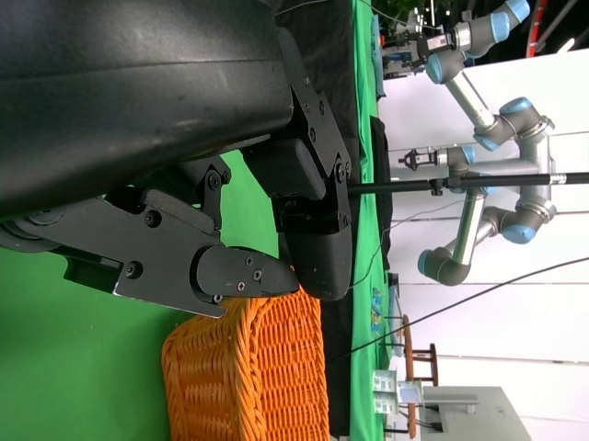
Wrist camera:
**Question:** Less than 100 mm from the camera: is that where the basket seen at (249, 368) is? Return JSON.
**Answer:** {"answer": false}

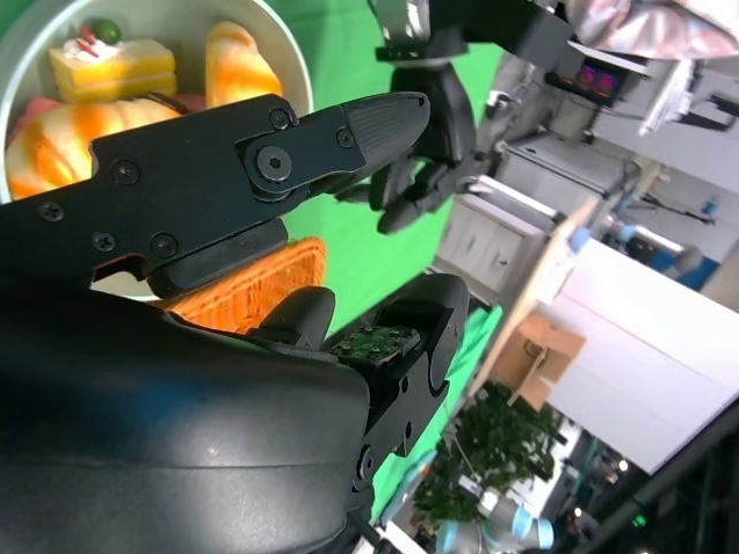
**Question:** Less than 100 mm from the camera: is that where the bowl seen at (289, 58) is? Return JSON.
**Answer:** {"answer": false}

